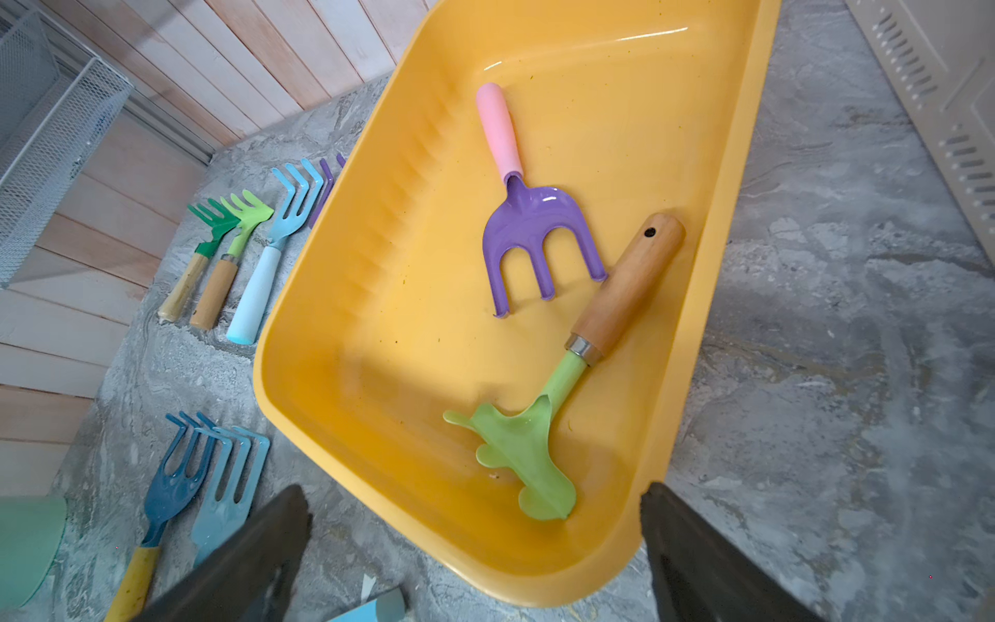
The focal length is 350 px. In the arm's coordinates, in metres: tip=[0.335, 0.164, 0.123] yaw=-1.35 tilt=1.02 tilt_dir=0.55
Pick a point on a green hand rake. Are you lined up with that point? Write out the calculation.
Green hand rake: pixel (526, 453)
Where the gripper would land, going straight down: (569, 502)
Offset right in the image ≈ -0.020 m
Offset up in the image ≈ 0.022 m
Image right, in the arm's axes = (cos(yaw), sin(yaw)) = (cos(-1.35), sin(-1.35)) = (0.219, -0.976)
Image up, in the arm's axes = (-sin(yaw), cos(yaw)) = (0.976, 0.219)
Move = offset right × image right + offset up × image up = -0.020 × (0.219, -0.976) + 0.022 × (0.976, 0.219) = (0.017, 0.024) m
Goal = tip + move = (0.335, 0.164) + (0.017, 0.024) = (0.352, 0.188) m
Distance to move = √(0.017² + 0.024²) = 0.029 m
Lined up (within 0.02 m)? 0.029 ≥ 0.02, so no
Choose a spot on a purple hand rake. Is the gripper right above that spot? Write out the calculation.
Purple hand rake: pixel (531, 226)
Where the gripper would land, going straight down: (569, 502)
Offset right in the image ≈ -0.006 m
Offset up in the image ≈ 0.158 m
Image right, in the arm's axes = (cos(yaw), sin(yaw)) = (cos(-1.35), sin(-1.35)) = (0.219, -0.976)
Image up, in the arm's axes = (-sin(yaw), cos(yaw)) = (0.976, 0.219)
Move = offset right × image right + offset up × image up = -0.006 × (0.219, -0.976) + 0.158 × (0.976, 0.219) = (0.153, 0.040) m
Goal = tip + move = (0.335, 0.164) + (0.153, 0.040) = (0.488, 0.204) m
Distance to move = √(0.153² + 0.040²) = 0.158 m
Lined up (within 0.02 m)? 0.158 ≥ 0.02, so no
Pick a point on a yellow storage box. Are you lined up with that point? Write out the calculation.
Yellow storage box: pixel (376, 268)
Where the gripper would land, going straight down: (569, 502)
Offset right in the image ≈ -0.133 m
Offset up in the image ≈ 0.154 m
Image right, in the arm's axes = (cos(yaw), sin(yaw)) = (cos(-1.35), sin(-1.35)) = (0.219, -0.976)
Image up, in the arm's axes = (-sin(yaw), cos(yaw)) = (0.976, 0.219)
Move = offset right × image right + offset up × image up = -0.133 × (0.219, -0.976) + 0.154 × (0.976, 0.219) = (0.121, 0.164) m
Goal = tip + move = (0.335, 0.164) + (0.121, 0.164) = (0.456, 0.328) m
Distance to move = √(0.121² + 0.164²) = 0.204 m
Lined up (within 0.02 m)? 0.204 ≥ 0.02, so no
